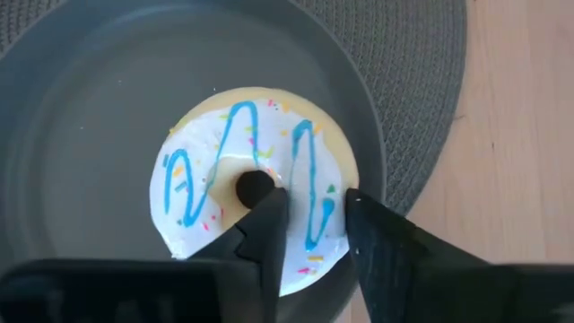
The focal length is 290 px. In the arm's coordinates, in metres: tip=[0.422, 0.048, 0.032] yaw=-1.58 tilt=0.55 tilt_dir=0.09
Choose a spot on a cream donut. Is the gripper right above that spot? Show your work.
Cream donut: pixel (256, 128)
Spot straight below the gripper: (315, 210)
Error right in the image ≈ -0.022 m
Error up in the image ≈ 0.030 m
Image right, in the arm's axes = (cos(yaw), sin(yaw)) = (cos(-1.58), sin(-1.58)) = (-0.009, -1.000)
Image up, in the arm's axes = (-sin(yaw), cos(yaw)) = (1.000, -0.009)
Move = error right * image right + error up * image up = -0.022 * (-0.009, -1.000) + 0.030 * (1.000, -0.009) = (0.030, 0.022) m
Goal = tip + move = (0.422, 0.048) + (0.030, 0.022) = (0.452, 0.070) m
Length of the move = sqrt(0.030^2 + 0.022^2) = 0.037 m
Lined up (within 0.02 m)? 0.037 >= 0.02, so no
